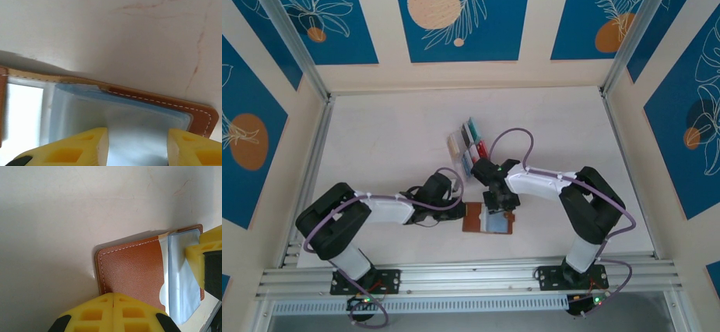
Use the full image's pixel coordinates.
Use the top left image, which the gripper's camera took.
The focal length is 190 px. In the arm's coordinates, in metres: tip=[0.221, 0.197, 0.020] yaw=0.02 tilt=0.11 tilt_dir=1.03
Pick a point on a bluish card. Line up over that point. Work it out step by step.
Bluish card: pixel (127, 115)
Where the gripper would land: (138, 136)
Offset right in the image ≈ -0.006 m
Offset up in the image ≈ 0.013 m
Image right, in the arm's axes = (cos(yaw), sin(yaw)) = (cos(0.02), sin(0.02)) = (1.000, 0.020)
Image up, in the arm's axes = (-sin(yaw), cos(yaw)) = (-0.020, 1.000)
Move = offset right × image right + offset up × image up = -0.006 × (1.000, 0.020) + 0.013 × (-0.020, 1.000) = (-0.006, 0.013) m
Target = tip + move = (0.221, 0.197) + (-0.006, 0.013) = (0.215, 0.210) m
Distance to move = √((-0.006)² + 0.013²) = 0.014 m
Lined up before the move (within 0.02 m)? 0.014 < 0.02, so yes
